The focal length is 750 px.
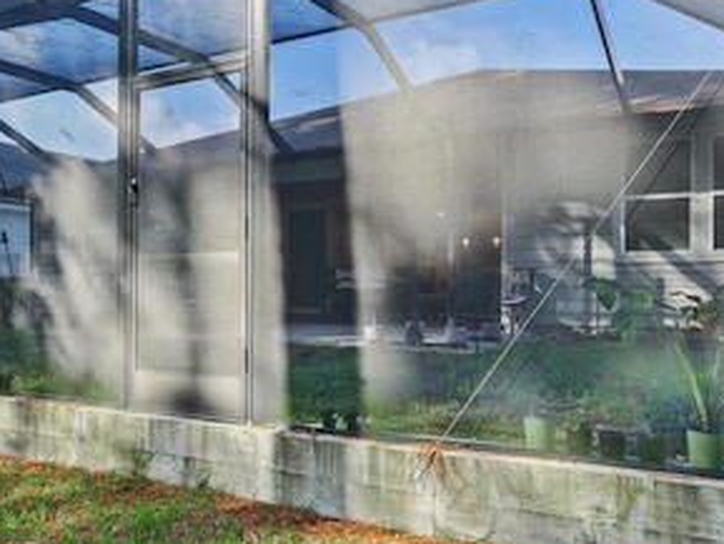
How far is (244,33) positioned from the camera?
3886 millimetres

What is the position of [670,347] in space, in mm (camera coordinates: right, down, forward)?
(1299, 314, 3242)

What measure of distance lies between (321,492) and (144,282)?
157 cm

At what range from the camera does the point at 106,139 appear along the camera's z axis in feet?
14.4

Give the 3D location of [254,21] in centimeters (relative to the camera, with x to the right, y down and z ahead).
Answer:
(-55, -127, 379)

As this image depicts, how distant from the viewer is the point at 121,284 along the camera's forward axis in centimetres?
420

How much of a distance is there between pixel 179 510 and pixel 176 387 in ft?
2.45

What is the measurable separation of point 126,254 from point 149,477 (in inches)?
48.1

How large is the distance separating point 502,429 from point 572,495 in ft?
1.55

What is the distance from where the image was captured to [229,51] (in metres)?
3.95

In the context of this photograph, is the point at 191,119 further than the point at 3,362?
No

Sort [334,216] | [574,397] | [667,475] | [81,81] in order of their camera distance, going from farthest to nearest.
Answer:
[81,81], [334,216], [574,397], [667,475]

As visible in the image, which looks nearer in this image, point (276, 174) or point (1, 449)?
point (276, 174)

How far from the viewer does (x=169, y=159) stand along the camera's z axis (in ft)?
13.6

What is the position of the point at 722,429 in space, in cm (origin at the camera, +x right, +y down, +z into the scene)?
(133, 58, 285)

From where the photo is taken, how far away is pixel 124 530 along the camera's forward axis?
3.23m

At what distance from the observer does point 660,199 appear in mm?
4921

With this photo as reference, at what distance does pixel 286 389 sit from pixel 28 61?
2.89m

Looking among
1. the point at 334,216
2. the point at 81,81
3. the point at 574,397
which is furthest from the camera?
the point at 81,81

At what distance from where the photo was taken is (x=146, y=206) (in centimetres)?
417

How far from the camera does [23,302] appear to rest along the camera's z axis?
470 cm

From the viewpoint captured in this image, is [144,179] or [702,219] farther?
[702,219]

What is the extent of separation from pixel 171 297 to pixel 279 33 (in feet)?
4.98
